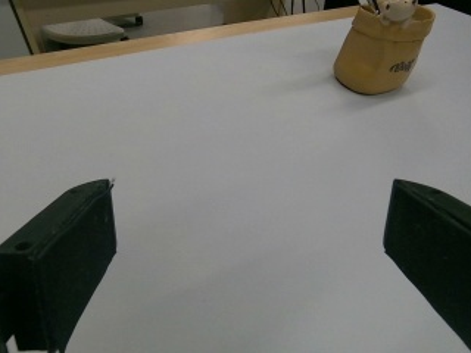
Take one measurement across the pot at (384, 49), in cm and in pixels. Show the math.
True size: about 7.5 cm
Edge pixels: (349, 31), (415, 60)
Size in the image = sqrt((415 - 349)^2 + (60 - 31)^2) = 72 px
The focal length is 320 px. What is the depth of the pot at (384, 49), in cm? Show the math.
Distance = focal length * true size / size in the image = 320 * 7.5 / 72 = 33.3 cm
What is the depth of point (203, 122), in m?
0.307
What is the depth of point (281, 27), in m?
0.540
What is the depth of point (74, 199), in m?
0.082
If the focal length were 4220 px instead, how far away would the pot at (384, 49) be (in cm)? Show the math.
Distance = focal length * true size / size in the image = 4220 * 7.5 / 72 = 439.6 cm
